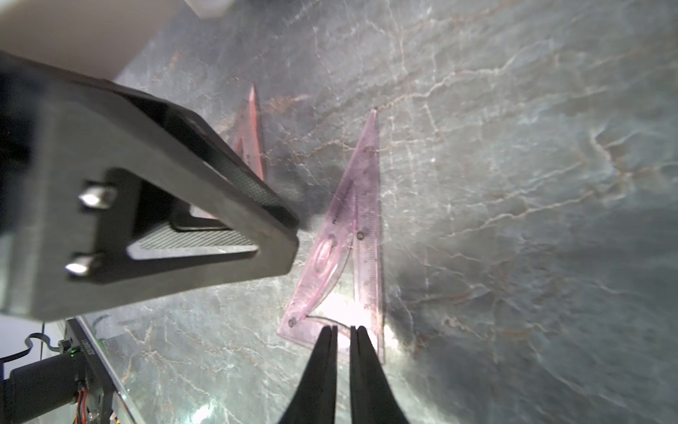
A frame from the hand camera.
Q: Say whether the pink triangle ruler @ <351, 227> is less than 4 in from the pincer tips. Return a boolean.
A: true
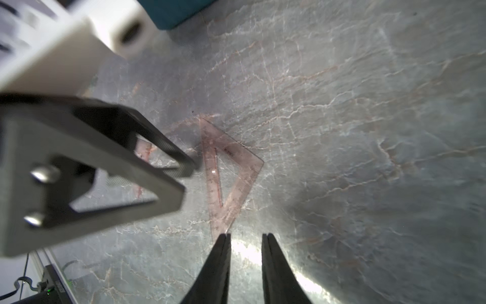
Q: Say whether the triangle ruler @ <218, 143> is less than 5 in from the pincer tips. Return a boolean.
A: true
